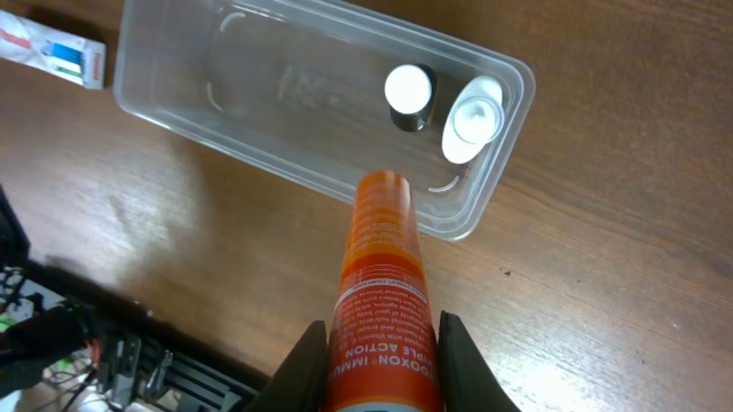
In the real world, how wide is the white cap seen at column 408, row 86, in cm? 3.0
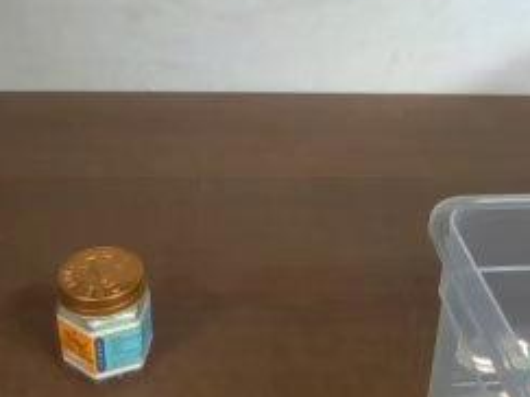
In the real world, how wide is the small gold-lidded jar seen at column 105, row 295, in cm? 4.3
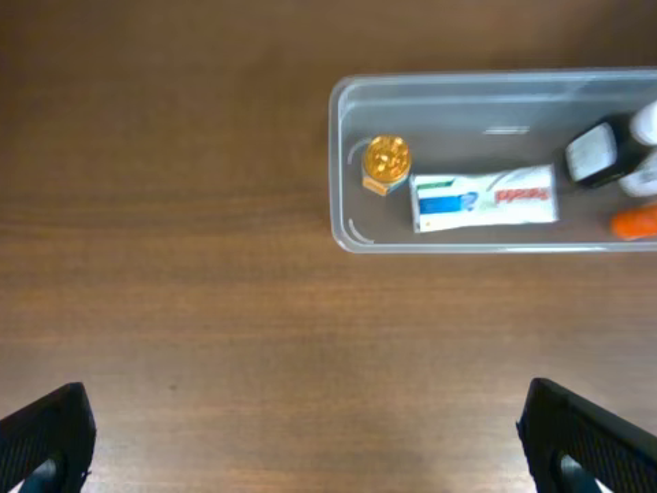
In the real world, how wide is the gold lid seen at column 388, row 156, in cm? 3.9
